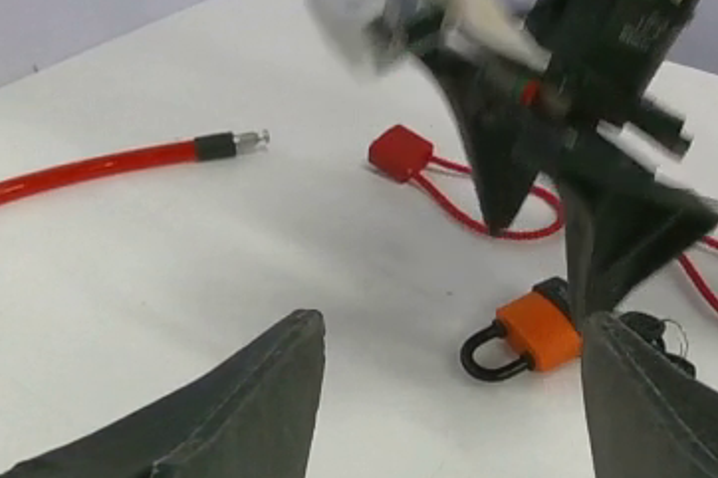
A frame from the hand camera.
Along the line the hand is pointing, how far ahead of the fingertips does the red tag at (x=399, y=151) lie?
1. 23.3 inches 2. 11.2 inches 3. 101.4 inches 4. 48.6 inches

2

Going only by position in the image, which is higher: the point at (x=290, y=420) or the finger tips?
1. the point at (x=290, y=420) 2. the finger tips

2

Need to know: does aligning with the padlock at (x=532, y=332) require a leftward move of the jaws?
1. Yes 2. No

2

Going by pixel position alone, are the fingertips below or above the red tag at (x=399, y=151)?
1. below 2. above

1

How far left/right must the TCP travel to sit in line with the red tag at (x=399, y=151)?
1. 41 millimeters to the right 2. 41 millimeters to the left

2

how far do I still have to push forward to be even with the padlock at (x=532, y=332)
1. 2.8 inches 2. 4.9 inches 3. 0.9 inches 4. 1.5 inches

2

